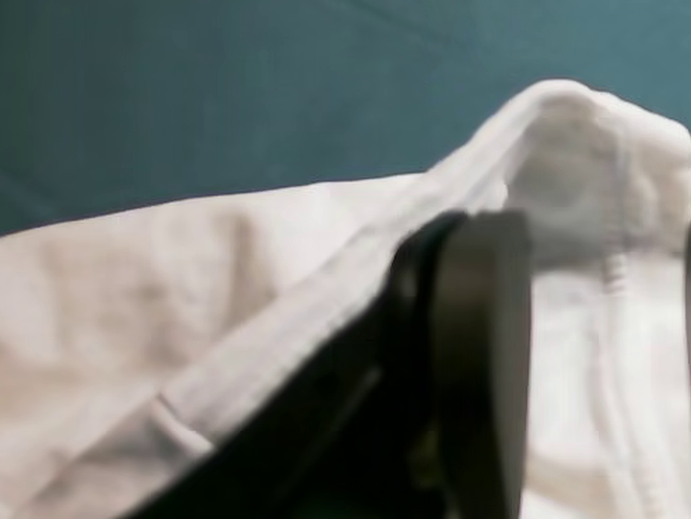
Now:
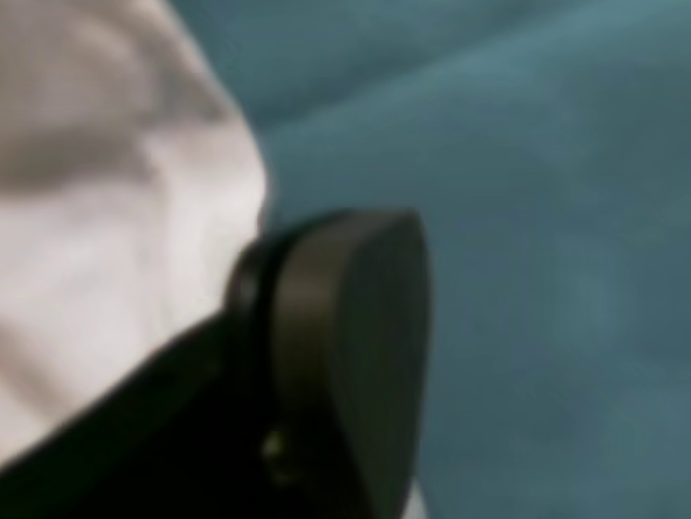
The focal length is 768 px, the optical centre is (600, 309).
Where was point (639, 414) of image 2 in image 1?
out of view
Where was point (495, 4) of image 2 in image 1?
out of view
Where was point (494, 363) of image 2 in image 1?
out of view
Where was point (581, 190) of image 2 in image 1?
out of view
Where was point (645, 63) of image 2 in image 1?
out of view
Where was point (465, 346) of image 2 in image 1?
out of view
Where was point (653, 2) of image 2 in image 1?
out of view
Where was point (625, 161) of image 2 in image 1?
out of view
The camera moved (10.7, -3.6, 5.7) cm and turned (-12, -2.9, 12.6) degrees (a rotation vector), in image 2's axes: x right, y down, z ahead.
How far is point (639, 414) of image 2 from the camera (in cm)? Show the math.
Match in image 1: out of view, so can't triangulate
Estimated depth ≈ 17.9 cm
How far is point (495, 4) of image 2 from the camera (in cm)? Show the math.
Match in image 1: out of view, so can't triangulate
Estimated depth ≈ 18.6 cm
